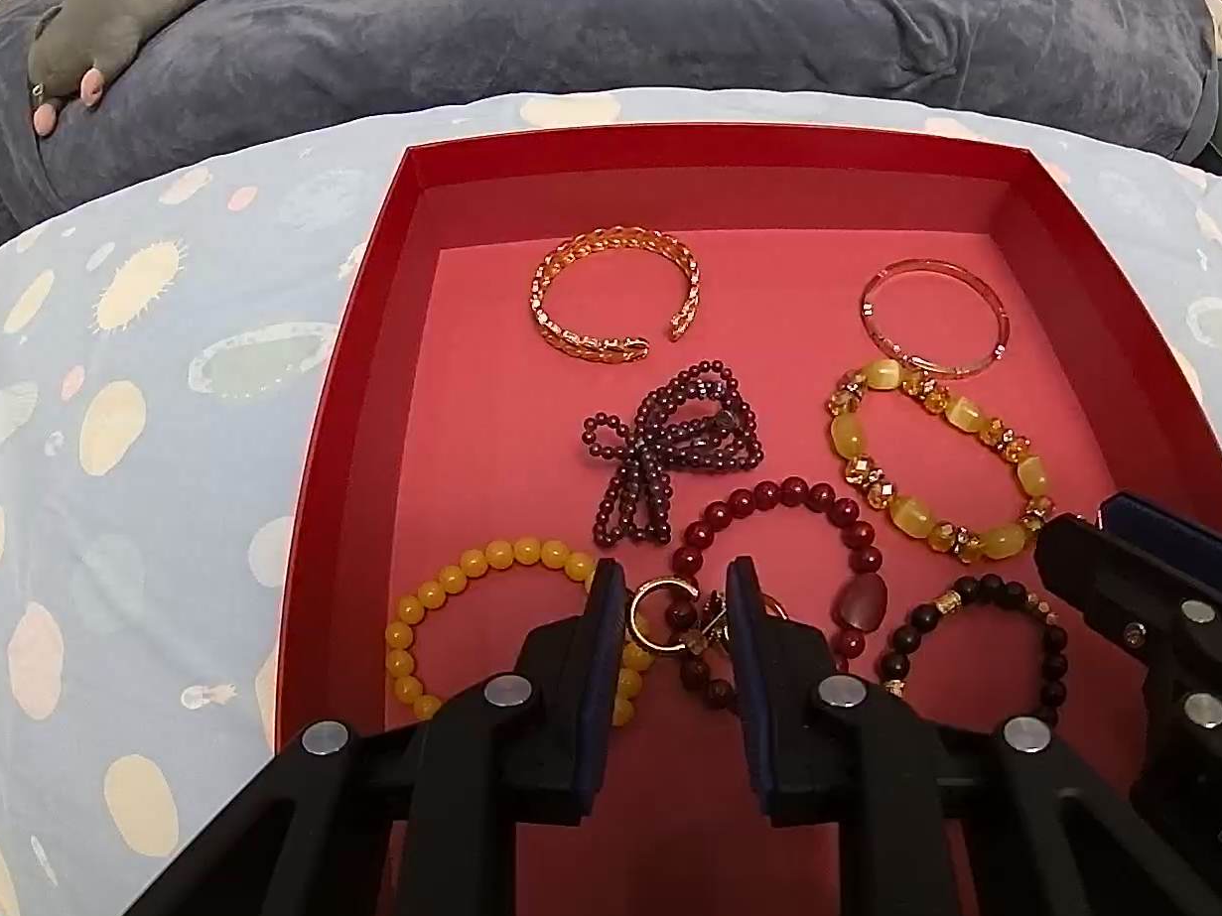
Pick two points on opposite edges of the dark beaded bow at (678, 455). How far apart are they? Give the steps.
True size ≈ 4.9 cm
Edge pixels: (604, 492), (755, 418)
Size in the image = √((755 − 604)² + (492 − 418)²) = 168 px
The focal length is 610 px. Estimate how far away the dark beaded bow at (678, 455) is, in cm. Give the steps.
Distance from the camera = focal length × true size / size in the image = 610 × 4.9 / 168 = 17.8 cm
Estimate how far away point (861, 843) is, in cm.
5.2
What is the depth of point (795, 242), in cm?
22.6
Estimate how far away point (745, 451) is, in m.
0.180
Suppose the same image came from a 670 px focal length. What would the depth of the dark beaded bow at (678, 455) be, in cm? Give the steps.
Distance from the camera = focal length × true size / size in the image = 670 × 4.9 / 168 = 19.5 cm
